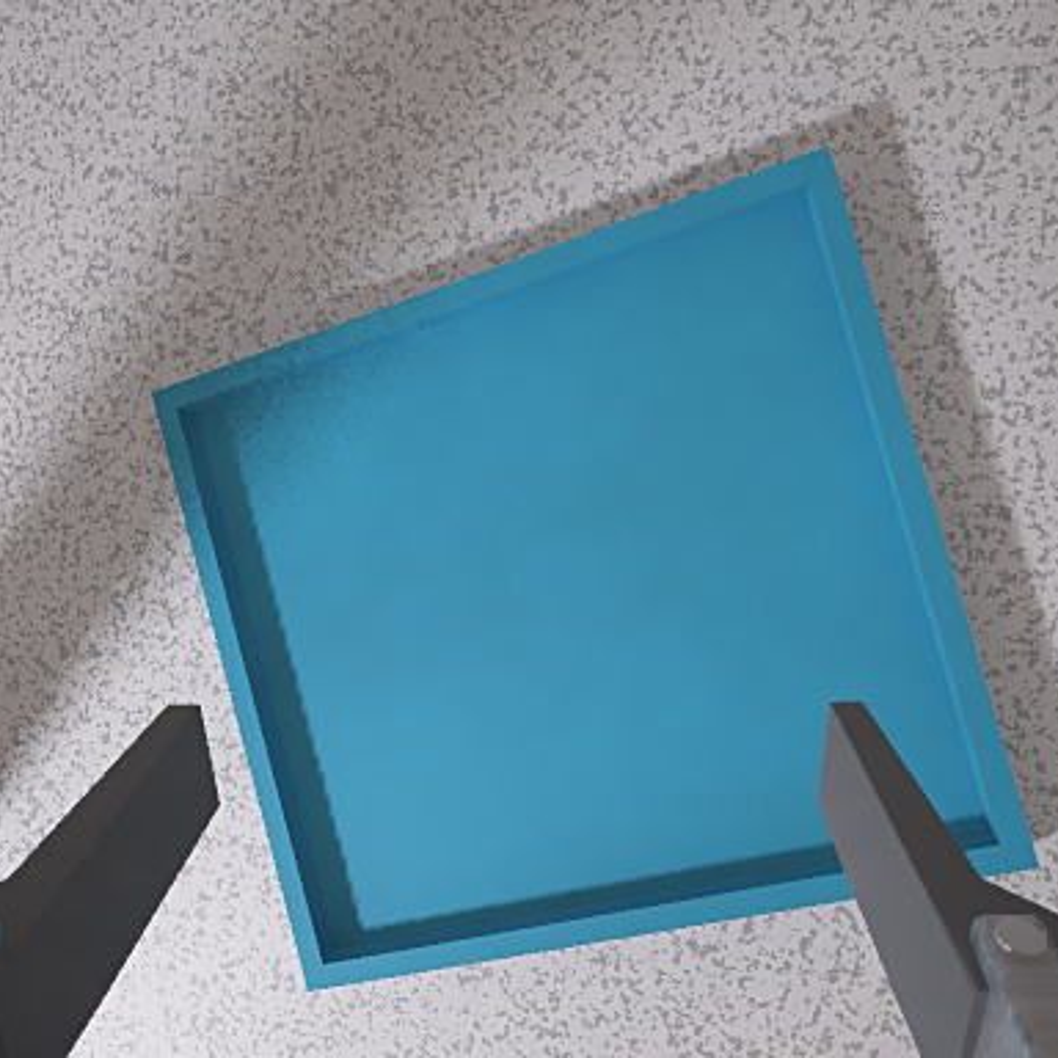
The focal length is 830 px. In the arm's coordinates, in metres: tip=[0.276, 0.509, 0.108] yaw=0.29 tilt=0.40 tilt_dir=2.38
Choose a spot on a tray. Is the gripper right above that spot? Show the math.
Tray: pixel (582, 590)
Spot straight below the gripper: (619, 647)
Gap right in the picture ≈ -0.010 m
Gap up in the picture ≈ 0.015 m
Picture right, in the arm's axes = (cos(yaw), sin(yaw)) = (cos(0.29), sin(0.29)) = (0.958, 0.286)
Picture up, in the arm's axes = (-sin(yaw), cos(yaw)) = (-0.286, 0.958)
Move = gap right × picture right + gap up × picture up = -0.010 × (0.958, 0.286) + 0.015 × (-0.286, 0.958) = (-0.014, 0.012) m
New position = tip + move = (0.276, 0.509) + (-0.014, 0.012) = (0.262, 0.521) m
Length of the move = √((-0.014)² + 0.012²) = 0.018 m
Lined up (within 0.02 m)? 0.018 < 0.02, so yes
